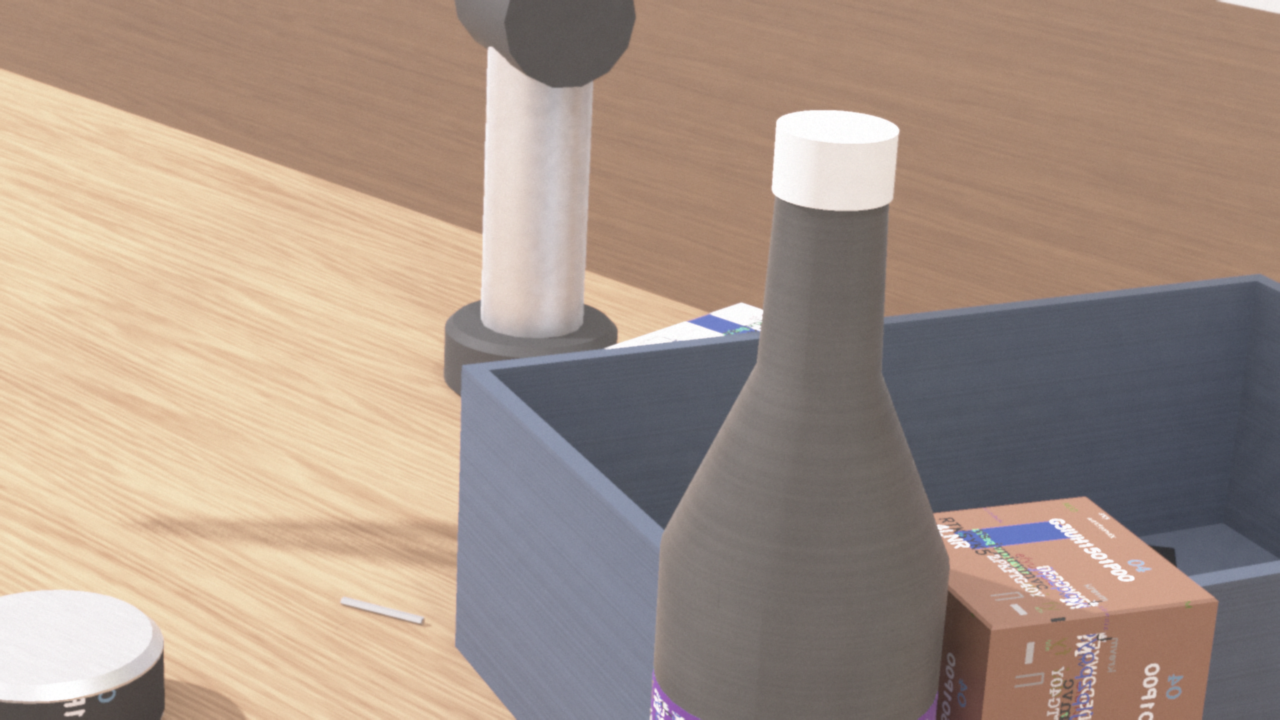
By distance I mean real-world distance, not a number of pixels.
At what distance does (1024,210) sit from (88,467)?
3.149 meters

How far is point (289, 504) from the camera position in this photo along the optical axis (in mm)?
1129

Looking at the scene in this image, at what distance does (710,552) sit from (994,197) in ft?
11.979

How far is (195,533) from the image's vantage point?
1.096 m

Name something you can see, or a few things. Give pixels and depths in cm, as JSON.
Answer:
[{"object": "bottle", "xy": [809, 479], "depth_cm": 62.7}]

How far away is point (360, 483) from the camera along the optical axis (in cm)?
115.5

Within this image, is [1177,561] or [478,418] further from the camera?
[1177,561]

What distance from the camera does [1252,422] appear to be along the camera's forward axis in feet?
3.691

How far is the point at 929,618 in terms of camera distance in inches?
25.36

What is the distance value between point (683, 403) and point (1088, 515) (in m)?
0.299

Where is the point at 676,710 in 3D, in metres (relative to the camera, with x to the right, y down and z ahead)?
(0.009, 0.091, 0.654)

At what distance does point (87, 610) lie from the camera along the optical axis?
3.096 ft

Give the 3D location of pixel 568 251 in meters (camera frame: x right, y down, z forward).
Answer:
(-0.035, -0.053, 1.238)

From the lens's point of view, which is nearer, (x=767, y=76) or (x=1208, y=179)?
(x=1208, y=179)

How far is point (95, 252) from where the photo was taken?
1.449 metres

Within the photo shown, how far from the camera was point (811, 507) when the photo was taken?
627 mm

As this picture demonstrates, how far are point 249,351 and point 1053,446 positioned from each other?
44.1 cm

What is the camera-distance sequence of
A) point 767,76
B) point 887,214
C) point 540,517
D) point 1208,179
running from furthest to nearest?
point 767,76 > point 1208,179 > point 540,517 > point 887,214
